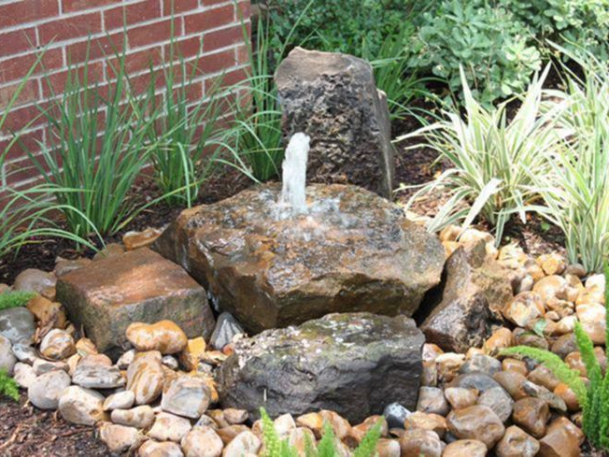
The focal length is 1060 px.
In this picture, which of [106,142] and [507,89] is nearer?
[106,142]

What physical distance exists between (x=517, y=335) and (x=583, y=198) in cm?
71

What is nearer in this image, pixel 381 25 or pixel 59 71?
pixel 59 71

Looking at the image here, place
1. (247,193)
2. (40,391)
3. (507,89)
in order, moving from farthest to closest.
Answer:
1. (507,89)
2. (247,193)
3. (40,391)

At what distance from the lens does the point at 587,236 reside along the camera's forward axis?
4.40 metres

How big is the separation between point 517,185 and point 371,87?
2.54 feet

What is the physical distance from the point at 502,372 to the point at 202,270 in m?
1.16

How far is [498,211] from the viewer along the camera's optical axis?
4.76m

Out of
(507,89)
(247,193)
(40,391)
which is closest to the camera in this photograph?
(40,391)

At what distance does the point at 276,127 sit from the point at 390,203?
1005mm

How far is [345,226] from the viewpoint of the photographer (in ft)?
13.3

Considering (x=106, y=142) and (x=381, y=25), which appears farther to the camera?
(x=381, y=25)

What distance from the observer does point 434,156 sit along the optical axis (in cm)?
550

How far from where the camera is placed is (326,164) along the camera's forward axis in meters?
4.69

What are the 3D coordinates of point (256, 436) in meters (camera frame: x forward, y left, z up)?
(3.24, 0.15, -0.64)

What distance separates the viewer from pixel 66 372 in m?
3.64

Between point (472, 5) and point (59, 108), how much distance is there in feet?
7.97

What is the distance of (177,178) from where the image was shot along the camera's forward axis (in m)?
4.74

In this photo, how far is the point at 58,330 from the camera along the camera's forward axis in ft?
12.5

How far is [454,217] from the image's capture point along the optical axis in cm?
465

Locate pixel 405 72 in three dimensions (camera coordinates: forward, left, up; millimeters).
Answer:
(6083, -581, 895)

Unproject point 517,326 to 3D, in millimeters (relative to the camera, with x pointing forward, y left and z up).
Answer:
(4078, -821, -377)

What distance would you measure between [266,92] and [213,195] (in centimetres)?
54
